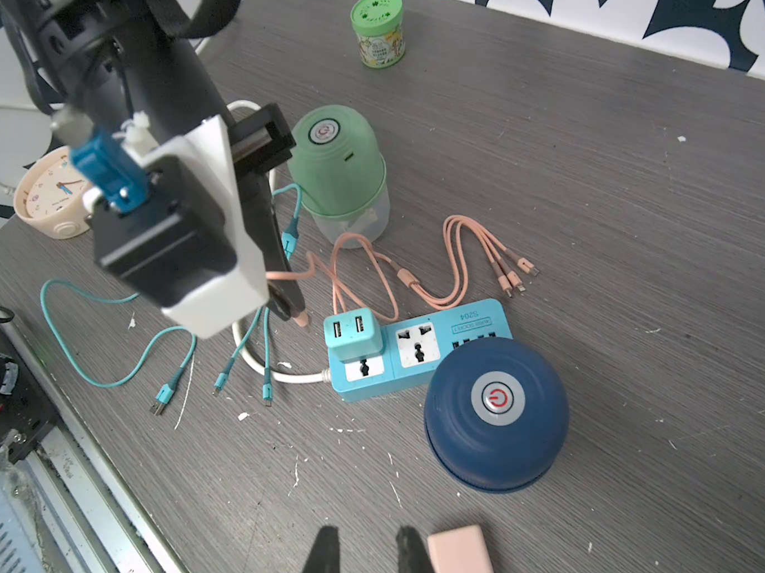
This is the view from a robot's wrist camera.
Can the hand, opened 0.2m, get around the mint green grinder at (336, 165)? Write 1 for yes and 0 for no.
1
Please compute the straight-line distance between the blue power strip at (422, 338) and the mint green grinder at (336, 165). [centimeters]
About 15.5cm.
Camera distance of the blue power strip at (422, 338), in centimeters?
Maybe 32.3cm.
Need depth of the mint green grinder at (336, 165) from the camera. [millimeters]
Approximately 314mm.
